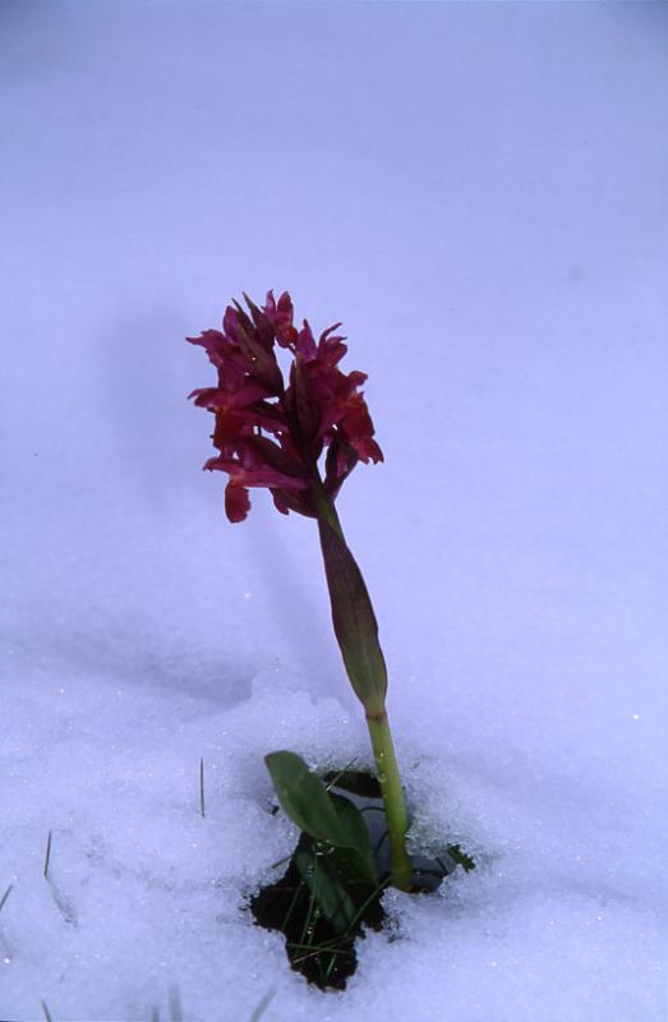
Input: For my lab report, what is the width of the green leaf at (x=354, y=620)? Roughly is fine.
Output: ~0.01 m
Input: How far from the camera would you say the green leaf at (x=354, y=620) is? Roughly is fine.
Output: ~0.41 m
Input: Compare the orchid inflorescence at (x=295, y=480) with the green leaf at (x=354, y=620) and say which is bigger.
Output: the orchid inflorescence
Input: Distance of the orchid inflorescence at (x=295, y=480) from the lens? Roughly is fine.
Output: ~0.40 m
